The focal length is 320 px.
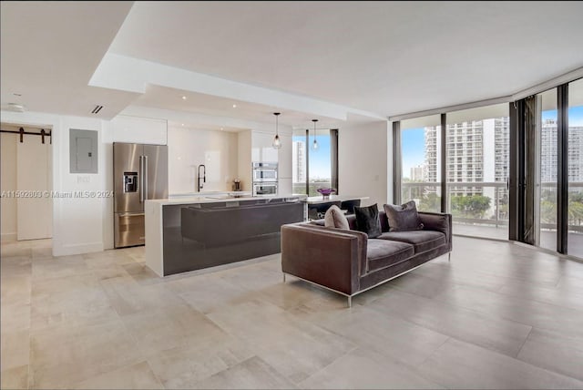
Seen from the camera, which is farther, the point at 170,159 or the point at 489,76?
the point at 170,159

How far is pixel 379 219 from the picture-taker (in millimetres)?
4633

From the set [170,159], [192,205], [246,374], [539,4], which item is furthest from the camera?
[170,159]

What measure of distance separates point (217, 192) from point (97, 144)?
238cm

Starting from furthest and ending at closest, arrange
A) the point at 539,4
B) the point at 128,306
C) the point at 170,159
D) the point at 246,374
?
1. the point at 170,159
2. the point at 128,306
3. the point at 539,4
4. the point at 246,374

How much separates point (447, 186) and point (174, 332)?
6119 mm

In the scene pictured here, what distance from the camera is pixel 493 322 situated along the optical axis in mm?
2689

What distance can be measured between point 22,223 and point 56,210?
203 centimetres

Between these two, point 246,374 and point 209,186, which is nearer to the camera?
point 246,374

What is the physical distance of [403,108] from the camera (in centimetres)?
670

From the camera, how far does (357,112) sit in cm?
674

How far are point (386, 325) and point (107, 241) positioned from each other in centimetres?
489

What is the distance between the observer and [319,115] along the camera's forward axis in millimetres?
5988

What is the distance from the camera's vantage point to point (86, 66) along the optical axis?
294 cm

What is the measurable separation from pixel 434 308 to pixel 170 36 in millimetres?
3562

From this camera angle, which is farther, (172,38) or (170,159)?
(170,159)

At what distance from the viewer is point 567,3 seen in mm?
2553

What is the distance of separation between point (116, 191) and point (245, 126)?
2.84 metres

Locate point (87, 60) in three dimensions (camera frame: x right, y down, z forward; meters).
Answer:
(-1.76, -1.16, 2.79)

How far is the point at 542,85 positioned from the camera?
4.89 m

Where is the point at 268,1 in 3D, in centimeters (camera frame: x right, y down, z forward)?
(-18, -147, 245)

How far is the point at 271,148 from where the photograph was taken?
7.47 meters

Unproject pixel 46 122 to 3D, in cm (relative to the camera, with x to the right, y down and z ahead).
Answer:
(-373, -111, 492)
